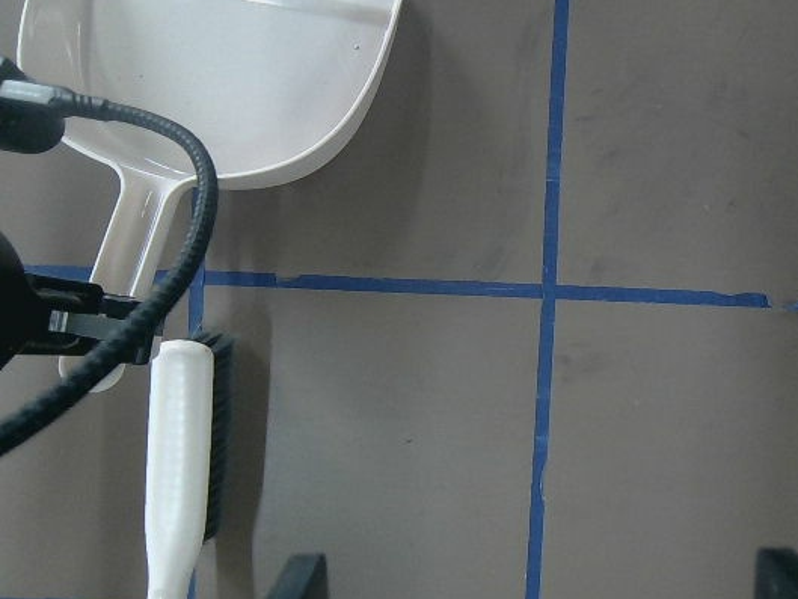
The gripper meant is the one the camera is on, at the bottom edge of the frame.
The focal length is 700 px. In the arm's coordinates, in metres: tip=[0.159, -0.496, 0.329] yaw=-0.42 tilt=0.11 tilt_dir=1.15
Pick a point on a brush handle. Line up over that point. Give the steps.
Brush handle: pixel (183, 370)
Where the gripper would land: (505, 402)
Gap right in the image ≈ -0.201 m
Gap up in the image ≈ 0.030 m
Image right, in the arm's axes = (cos(yaw), sin(yaw)) = (cos(-0.42), sin(-0.42)) = (0.913, -0.408)
Image up, in the arm's axes = (-sin(yaw), cos(yaw)) = (0.408, 0.913)
Move = gap right × image right + gap up × image up = -0.201 × (0.913, -0.408) + 0.030 × (0.408, 0.913) = (-0.171, 0.109) m
Target = tip + move = (0.159, -0.496) + (-0.171, 0.109) = (-0.012, -0.387) m
Distance to move = √((-0.171)² + 0.109²) = 0.203 m
Already lined up (within 0.02 m)? 0.203 ≥ 0.02, so no
